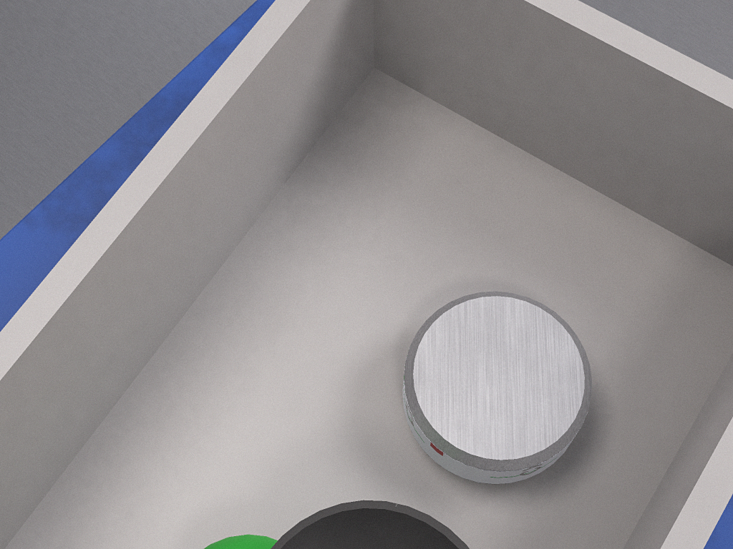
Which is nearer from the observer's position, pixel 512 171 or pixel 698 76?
pixel 698 76

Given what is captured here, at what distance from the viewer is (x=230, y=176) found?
51.3cm

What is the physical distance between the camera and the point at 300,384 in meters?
0.542

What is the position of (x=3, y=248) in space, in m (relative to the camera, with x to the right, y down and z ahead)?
(-0.185, -0.013, 0.574)

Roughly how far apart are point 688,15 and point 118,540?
1.380m

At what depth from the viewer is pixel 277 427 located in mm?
534

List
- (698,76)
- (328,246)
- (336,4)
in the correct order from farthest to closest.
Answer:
1. (328,246)
2. (336,4)
3. (698,76)

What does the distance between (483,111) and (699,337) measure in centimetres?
15.7

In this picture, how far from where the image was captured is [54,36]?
165.0 centimetres

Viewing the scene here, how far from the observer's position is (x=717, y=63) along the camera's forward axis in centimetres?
162.4

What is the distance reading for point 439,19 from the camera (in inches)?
21.10

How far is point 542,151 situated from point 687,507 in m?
0.233

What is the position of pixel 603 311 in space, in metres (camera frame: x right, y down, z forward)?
(0.117, 0.018, 0.555)

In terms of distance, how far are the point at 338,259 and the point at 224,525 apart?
14.2 cm

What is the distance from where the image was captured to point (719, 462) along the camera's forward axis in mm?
407

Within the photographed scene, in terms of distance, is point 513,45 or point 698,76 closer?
point 698,76

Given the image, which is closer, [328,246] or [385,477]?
[385,477]

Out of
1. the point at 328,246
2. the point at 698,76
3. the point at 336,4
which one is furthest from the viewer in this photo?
the point at 328,246

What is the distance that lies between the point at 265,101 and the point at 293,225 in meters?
0.089

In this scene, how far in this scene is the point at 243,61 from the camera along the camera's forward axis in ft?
1.558

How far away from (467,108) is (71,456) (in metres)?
0.264

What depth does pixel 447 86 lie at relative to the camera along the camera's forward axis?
58.3 centimetres

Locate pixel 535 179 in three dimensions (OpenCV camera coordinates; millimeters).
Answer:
(88, -49, 584)
